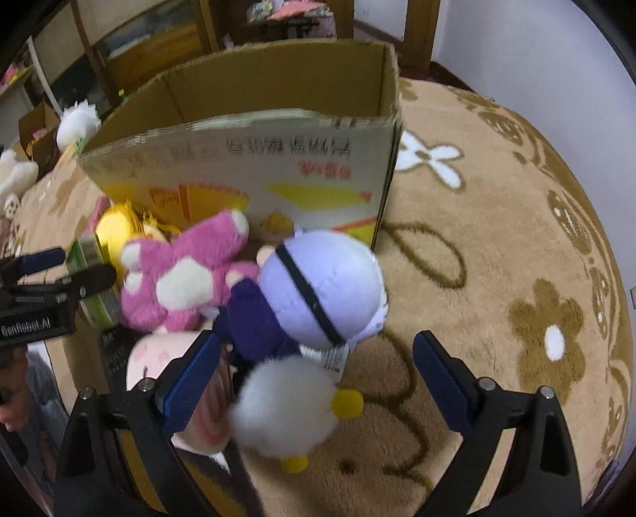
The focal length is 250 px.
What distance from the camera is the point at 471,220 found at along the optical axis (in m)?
0.18

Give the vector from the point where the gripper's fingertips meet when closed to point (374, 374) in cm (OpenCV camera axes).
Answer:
(3.5, 3.3, 1.4)

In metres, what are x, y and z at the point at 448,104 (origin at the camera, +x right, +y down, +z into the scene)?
(0.201, -0.245, 0.276)

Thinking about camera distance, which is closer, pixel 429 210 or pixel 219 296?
pixel 219 296

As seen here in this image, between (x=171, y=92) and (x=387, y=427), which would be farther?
(x=171, y=92)

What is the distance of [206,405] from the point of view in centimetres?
10.8

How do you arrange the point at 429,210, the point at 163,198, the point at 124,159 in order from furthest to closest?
1. the point at 429,210
2. the point at 163,198
3. the point at 124,159

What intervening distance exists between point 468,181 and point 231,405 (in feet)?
0.87

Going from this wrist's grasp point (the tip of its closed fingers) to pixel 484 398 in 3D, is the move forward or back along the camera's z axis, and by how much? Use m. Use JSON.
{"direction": "back", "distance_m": 0.072}

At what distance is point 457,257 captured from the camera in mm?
170

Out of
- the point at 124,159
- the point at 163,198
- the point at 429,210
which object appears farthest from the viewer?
the point at 429,210

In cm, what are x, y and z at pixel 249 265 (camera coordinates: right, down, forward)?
(-4.4, 0.1, 15.8)

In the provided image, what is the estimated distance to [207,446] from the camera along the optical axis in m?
0.10

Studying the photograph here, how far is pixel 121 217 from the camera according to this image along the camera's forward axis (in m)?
0.16

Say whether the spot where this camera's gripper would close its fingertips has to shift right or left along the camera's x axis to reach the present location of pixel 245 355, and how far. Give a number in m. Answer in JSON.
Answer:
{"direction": "left", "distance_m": 0.040}

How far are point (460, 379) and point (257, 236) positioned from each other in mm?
160

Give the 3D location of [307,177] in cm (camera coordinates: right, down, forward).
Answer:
(-0.5, -4.3, 11.5)

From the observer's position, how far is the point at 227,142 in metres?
0.10

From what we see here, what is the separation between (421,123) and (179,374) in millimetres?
328

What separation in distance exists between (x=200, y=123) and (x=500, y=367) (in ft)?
0.78

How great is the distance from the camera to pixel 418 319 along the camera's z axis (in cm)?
15.4

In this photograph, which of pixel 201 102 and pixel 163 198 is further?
pixel 201 102

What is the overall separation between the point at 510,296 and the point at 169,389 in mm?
228

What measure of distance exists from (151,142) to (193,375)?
119 millimetres

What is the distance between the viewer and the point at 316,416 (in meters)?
0.10

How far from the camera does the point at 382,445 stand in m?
0.12

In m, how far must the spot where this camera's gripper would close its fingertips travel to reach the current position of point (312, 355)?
0.03
